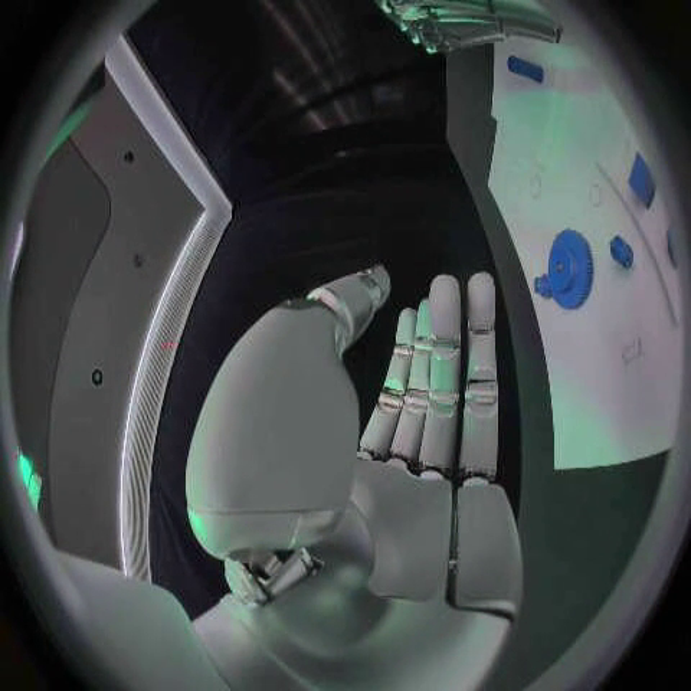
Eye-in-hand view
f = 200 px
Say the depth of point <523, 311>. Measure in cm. 22.9 centimetres.
